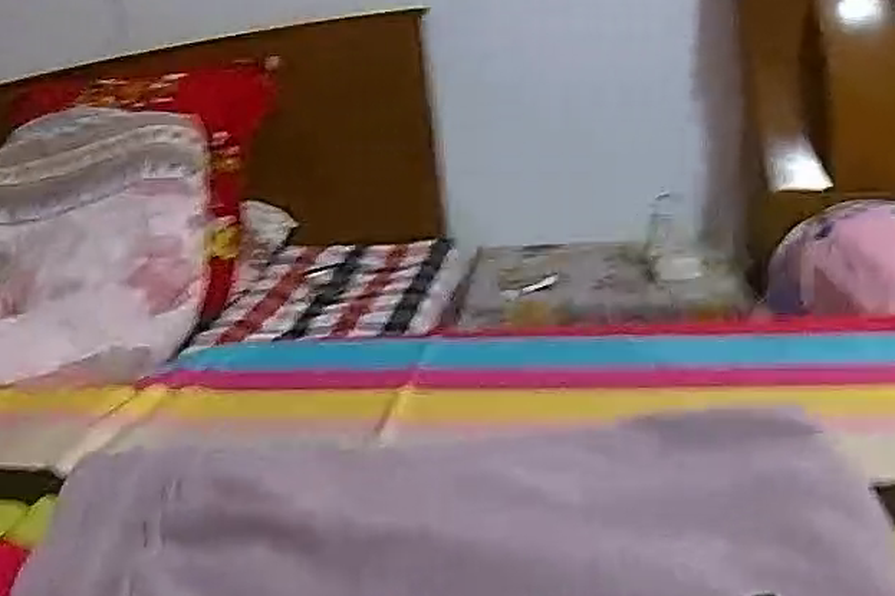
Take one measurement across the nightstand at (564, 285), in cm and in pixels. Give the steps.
Physical span ≈ 48.0 cm
Edge pixels: (466, 289), (741, 278)
Span in pixels = √((741 − 466)² + (289 − 278)²) = 275 px
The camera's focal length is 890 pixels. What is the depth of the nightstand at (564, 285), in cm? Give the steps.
Distance from the camera = focal length × physical span / span in pixels = 890 × 48.0 / 275 = 155.3 cm
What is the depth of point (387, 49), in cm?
165.6
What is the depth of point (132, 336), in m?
1.177
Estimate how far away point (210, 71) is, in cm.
168.2
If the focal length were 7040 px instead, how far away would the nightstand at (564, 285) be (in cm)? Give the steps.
Distance from the camera = focal length × physical span / span in pixels = 7040 × 48.0 / 275 = 1228.8 cm
